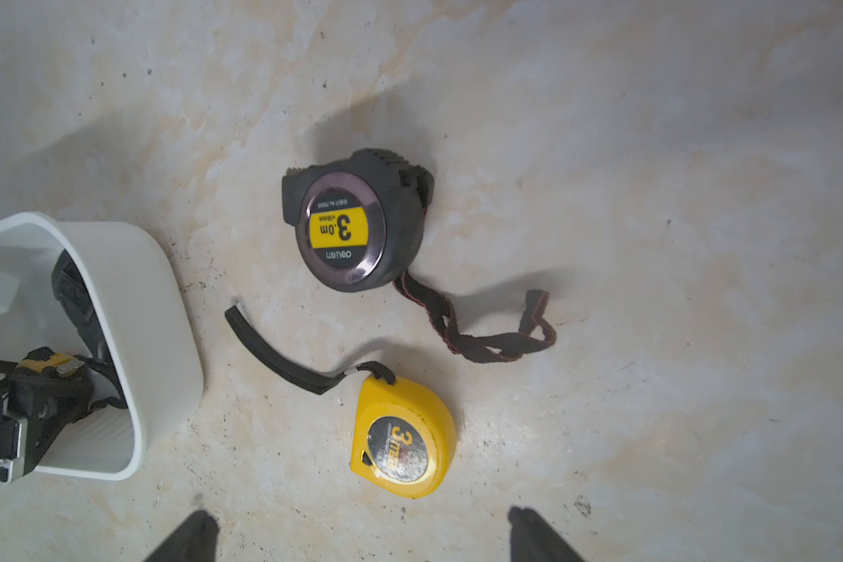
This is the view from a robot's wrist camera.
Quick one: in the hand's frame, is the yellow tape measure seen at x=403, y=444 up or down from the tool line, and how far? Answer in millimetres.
68 millimetres down

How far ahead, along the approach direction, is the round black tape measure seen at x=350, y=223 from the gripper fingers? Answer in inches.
Approximately 4.1 inches

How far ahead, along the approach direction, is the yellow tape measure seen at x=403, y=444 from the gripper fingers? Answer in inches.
Approximately 3.5 inches

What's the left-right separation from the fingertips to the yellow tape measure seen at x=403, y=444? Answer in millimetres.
19 millimetres to the right

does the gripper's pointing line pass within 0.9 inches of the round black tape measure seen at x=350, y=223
No

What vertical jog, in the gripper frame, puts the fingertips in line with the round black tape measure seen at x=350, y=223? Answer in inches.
1.5 inches up

